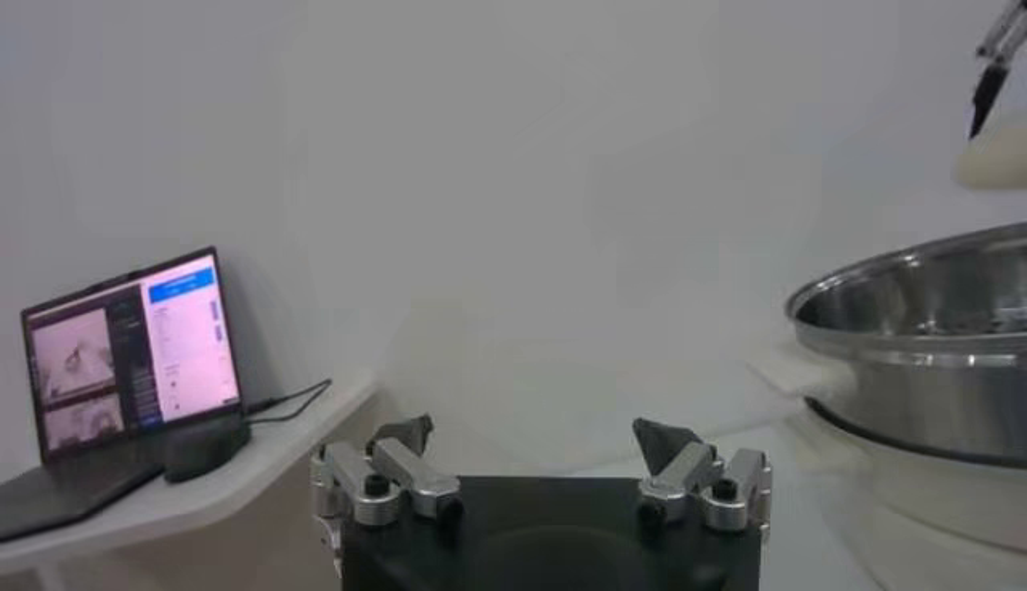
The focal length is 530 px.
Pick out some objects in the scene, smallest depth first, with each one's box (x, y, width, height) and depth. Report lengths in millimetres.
1. silver metal pot: [786, 223, 241, 244]; 448 mm
2. black laptop: [0, 247, 241, 294]; 779 mm

